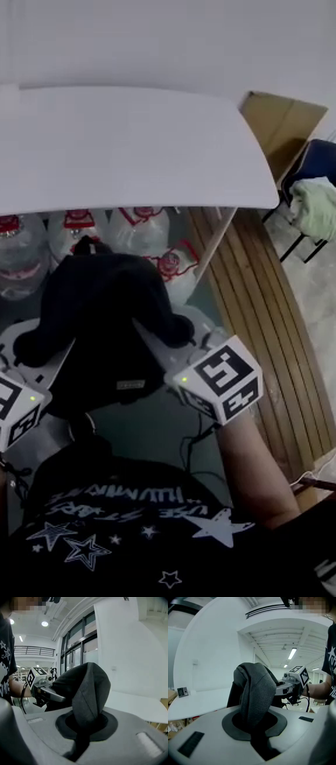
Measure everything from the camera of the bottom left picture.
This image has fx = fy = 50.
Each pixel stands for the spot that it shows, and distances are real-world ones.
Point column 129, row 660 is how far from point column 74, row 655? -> About 2.36 m.
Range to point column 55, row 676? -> About 3.34 m.
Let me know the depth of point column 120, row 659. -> About 0.82 m.
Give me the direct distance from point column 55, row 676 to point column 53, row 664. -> About 2.24 m.
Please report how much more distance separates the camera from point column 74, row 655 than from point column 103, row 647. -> About 1.38 m.
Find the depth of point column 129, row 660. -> About 0.70 m.
